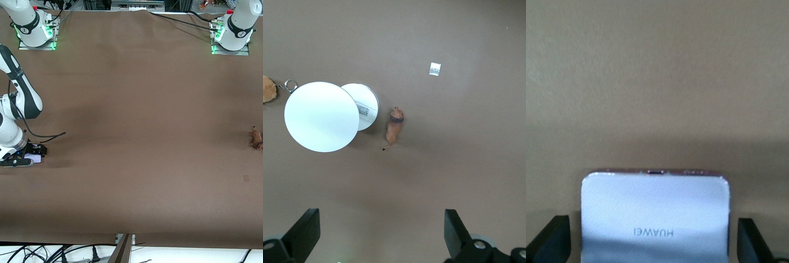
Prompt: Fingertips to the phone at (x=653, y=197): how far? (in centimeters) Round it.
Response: 3

